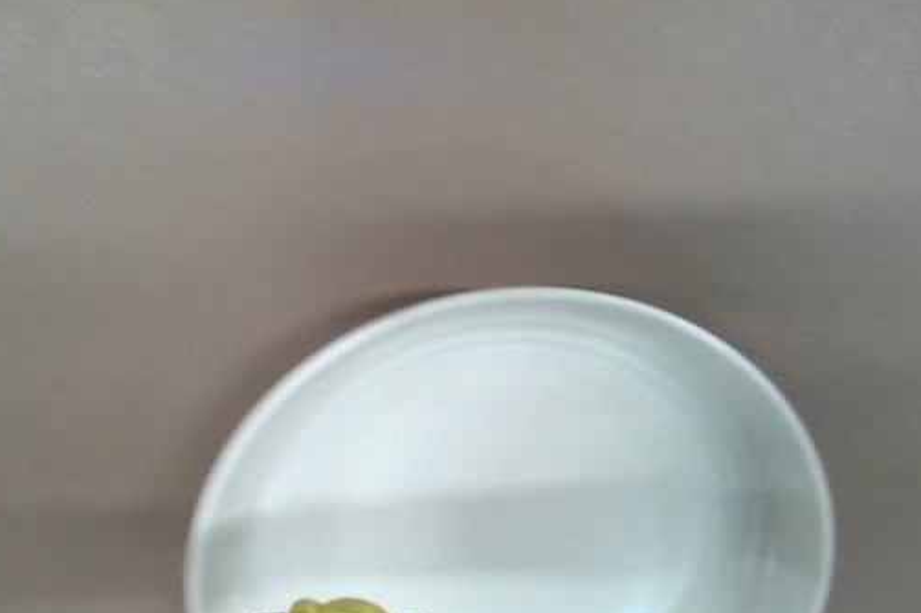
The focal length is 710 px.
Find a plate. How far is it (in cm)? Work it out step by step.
Location: (549, 472)
Edges: (224, 448), (829, 575)
Span in the image = √((829 - 224)² + (575 - 448)²) = 618 px
Actual span ≈ 18.7 cm
Depth = focal length × actual span / span in the image = 710 × 18.7 / 618 = 21.5 cm
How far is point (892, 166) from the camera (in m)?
0.201
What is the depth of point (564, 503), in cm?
23.0
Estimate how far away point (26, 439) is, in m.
0.224
